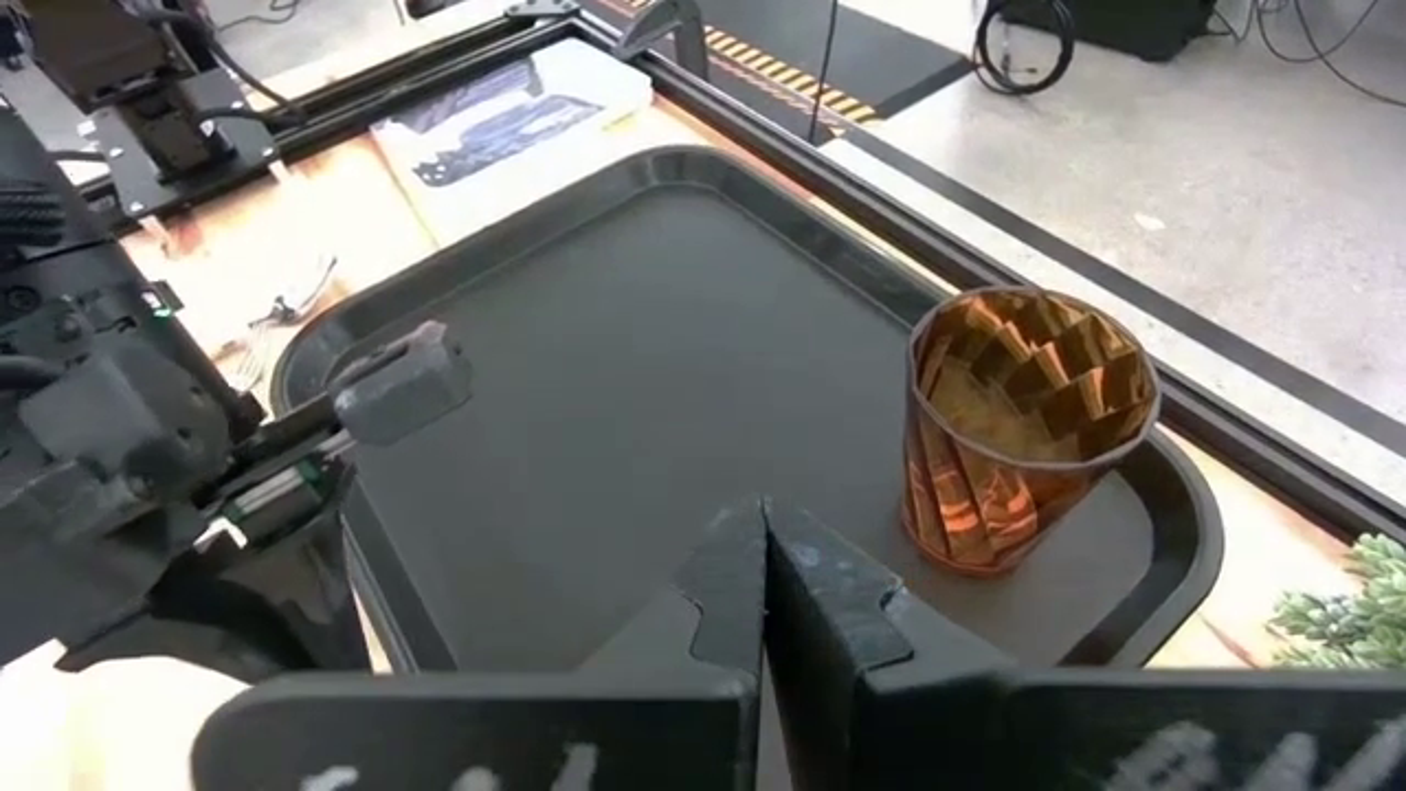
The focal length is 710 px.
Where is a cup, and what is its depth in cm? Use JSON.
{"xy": [1033, 374], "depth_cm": 31.7}
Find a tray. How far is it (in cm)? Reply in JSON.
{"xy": [682, 319], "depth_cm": 47.3}
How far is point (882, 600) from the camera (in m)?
0.07
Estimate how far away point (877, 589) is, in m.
0.07
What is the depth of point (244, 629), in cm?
21.5
